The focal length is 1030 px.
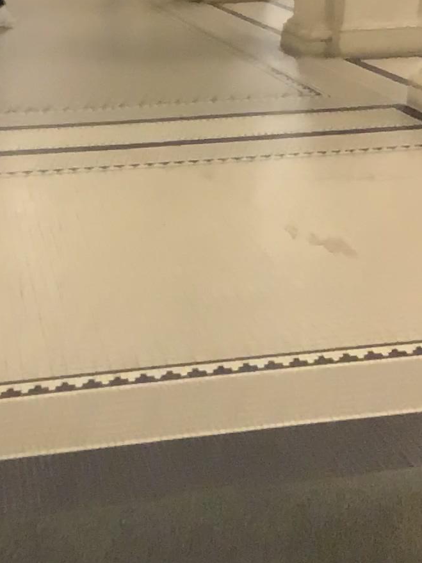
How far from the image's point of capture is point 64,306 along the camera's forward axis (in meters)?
3.58

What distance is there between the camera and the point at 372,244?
415 centimetres

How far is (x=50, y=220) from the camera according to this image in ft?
14.6

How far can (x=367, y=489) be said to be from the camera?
258 centimetres

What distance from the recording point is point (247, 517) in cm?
246

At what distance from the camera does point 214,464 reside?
8.79 ft

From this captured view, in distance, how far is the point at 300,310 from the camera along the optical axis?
357 cm

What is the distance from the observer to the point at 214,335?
3385 mm

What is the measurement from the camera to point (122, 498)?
253 centimetres
